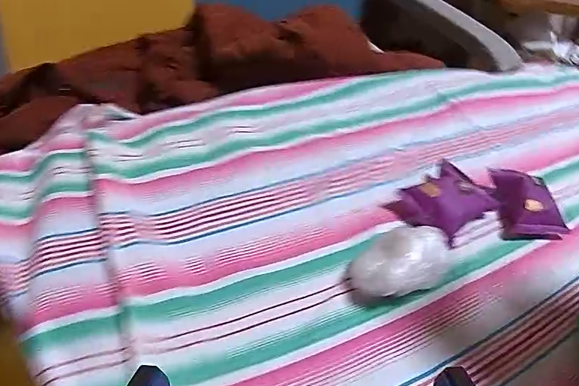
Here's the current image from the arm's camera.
Please tell me how long the white wad at pixel x=397, y=263 is. about 67 mm
Planning a pinch grasp on the white wad at pixel x=397, y=263: how wide is it? about 41 mm
